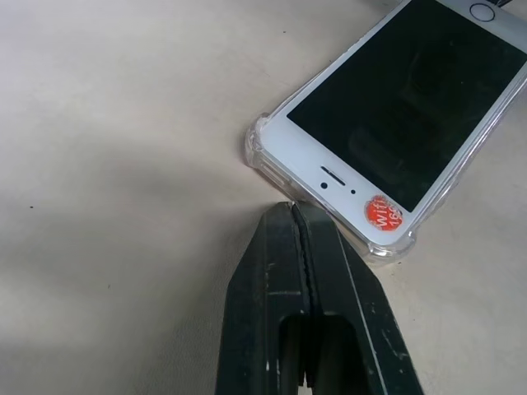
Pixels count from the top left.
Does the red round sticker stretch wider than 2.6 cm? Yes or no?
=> No
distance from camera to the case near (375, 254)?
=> 9.3 cm
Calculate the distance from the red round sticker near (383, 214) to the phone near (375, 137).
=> 2.7 cm
